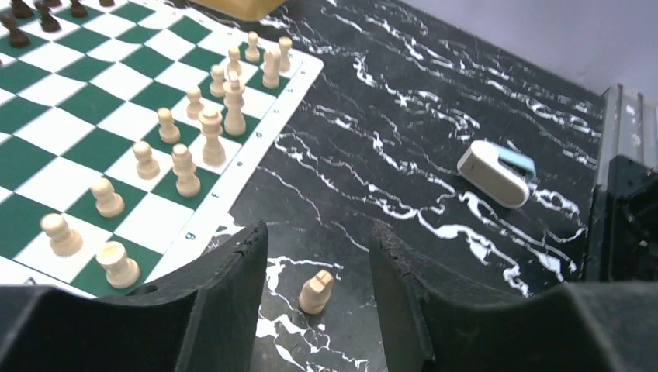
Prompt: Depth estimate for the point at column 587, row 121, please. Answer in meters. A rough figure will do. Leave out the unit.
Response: 0.42

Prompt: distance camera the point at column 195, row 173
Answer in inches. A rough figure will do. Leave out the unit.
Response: 10

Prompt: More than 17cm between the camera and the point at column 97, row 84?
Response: Yep

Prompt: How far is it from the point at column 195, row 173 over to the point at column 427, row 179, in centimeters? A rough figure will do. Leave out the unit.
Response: 20

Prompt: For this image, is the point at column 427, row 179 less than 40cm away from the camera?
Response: Yep

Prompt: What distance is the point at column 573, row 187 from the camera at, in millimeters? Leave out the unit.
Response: 333

